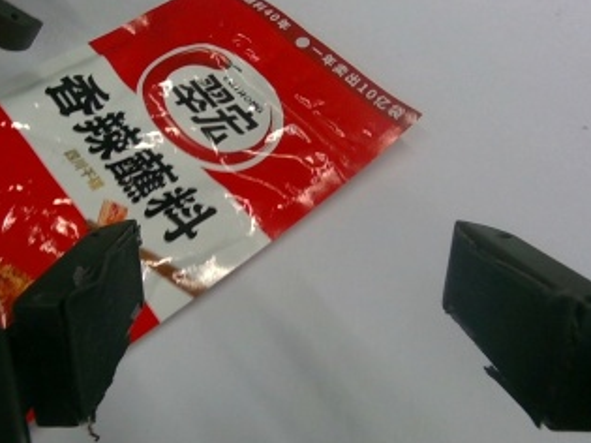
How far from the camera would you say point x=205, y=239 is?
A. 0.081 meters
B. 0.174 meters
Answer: B
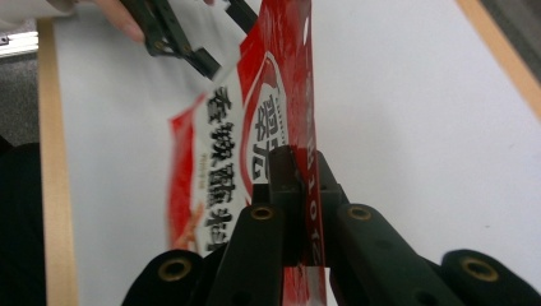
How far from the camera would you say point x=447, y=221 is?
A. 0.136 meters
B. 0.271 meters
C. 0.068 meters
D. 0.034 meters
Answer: B
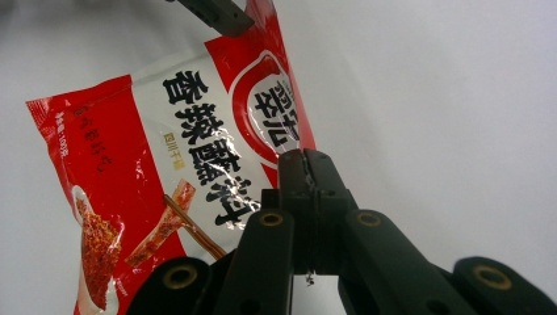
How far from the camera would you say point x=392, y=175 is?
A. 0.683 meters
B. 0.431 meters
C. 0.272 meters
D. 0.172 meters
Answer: D
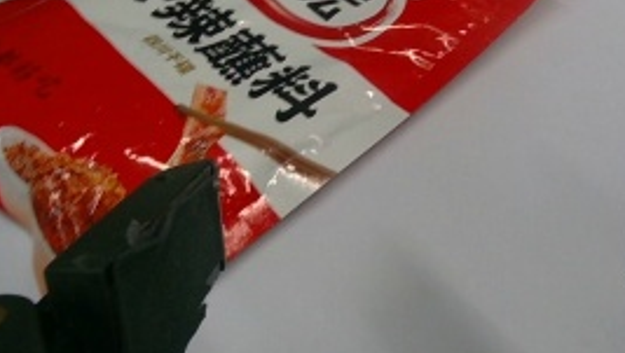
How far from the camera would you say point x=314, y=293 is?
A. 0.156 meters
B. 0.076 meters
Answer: A
